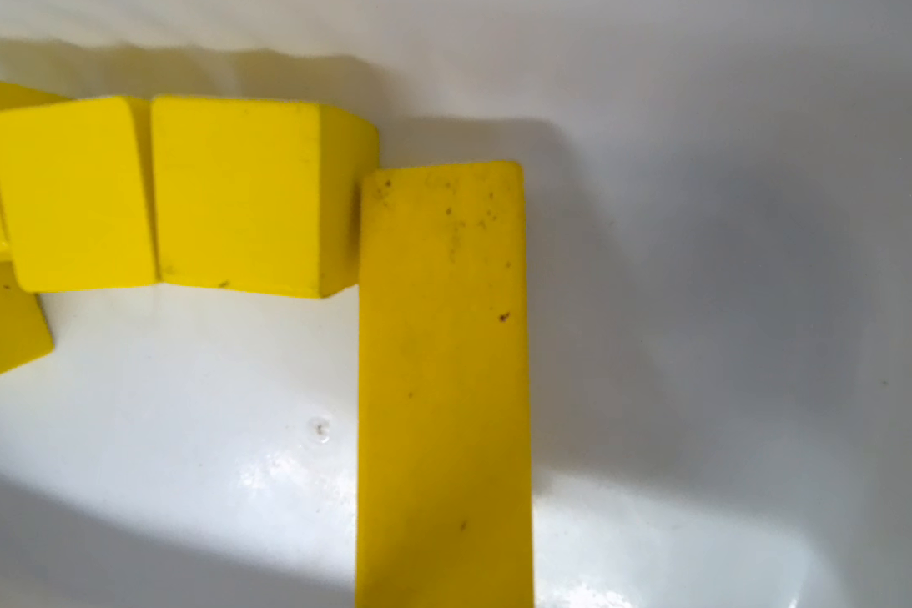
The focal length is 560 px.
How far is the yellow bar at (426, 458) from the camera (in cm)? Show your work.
Physical size ≈ 2.7 cm
Edge pixels: (359, 458), (530, 458)
Apparent size = 530 - 359 = 171 px
Depth = focal length * physical size / apparent size = 560 * 2.7 / 171 = 8.8 cm
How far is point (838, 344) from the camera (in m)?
0.106
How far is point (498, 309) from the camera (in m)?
0.090
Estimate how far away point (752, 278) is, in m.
0.108
